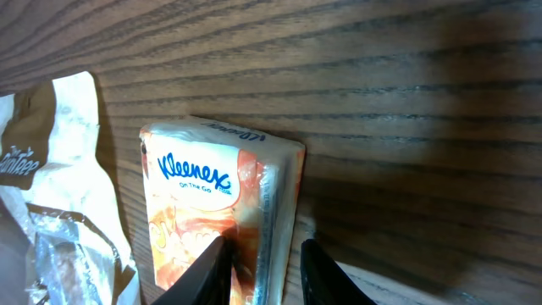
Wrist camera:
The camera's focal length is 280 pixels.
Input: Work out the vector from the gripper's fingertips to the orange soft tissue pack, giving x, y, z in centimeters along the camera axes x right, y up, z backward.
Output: (-1.4, 3.0, 1.1)
